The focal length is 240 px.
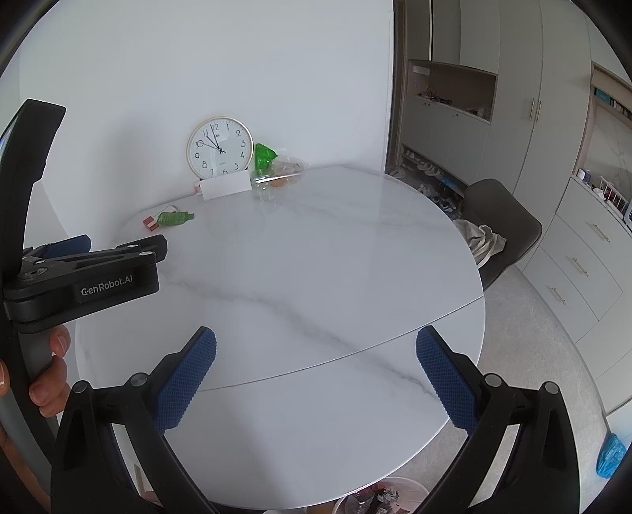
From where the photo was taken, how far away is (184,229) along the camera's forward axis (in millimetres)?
709

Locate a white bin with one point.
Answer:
(381,496)

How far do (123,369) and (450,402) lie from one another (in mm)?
587

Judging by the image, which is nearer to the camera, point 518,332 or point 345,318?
point 345,318

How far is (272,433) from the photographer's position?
0.32 metres

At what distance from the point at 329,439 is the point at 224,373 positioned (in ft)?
0.71

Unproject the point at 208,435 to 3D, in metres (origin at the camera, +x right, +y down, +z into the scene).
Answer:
(-0.178, 0.292, 0.304)

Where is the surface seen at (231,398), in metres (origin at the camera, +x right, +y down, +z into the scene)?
(-0.143, 0.237, 0.358)

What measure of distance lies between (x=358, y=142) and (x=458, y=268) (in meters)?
0.70

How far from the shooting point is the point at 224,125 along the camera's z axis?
0.73 meters

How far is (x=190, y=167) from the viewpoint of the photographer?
772mm

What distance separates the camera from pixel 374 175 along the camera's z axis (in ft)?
3.05

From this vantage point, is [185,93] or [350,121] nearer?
[185,93]

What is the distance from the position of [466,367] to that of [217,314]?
0.49 meters

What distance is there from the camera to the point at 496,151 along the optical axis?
1362 mm

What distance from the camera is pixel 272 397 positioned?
36.2cm

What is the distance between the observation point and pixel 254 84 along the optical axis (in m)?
0.67

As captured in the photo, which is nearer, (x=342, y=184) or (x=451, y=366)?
(x=451, y=366)

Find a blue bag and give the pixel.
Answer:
(610, 455)

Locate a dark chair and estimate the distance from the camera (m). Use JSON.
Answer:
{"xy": [502, 225], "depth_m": 0.715}
